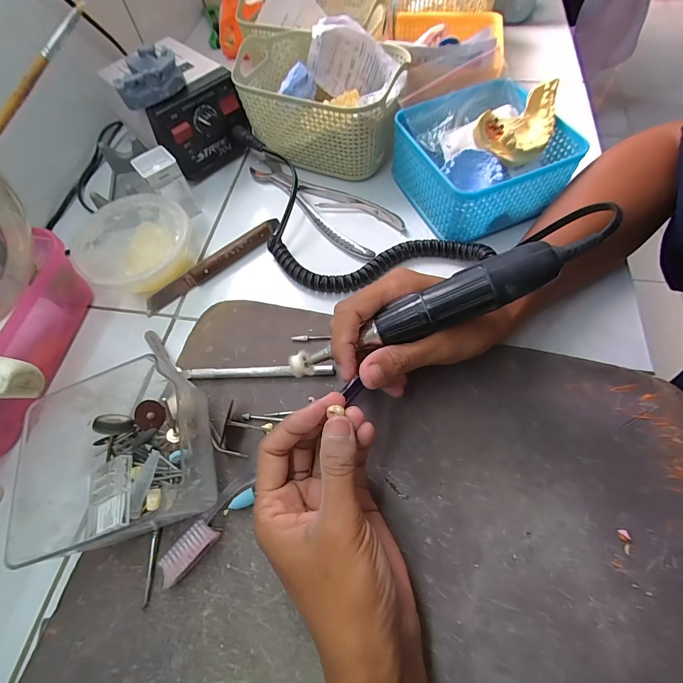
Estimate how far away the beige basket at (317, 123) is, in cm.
38.4
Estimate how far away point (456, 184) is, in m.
0.31
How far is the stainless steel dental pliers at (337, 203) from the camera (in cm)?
36.7
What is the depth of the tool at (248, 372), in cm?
28.3
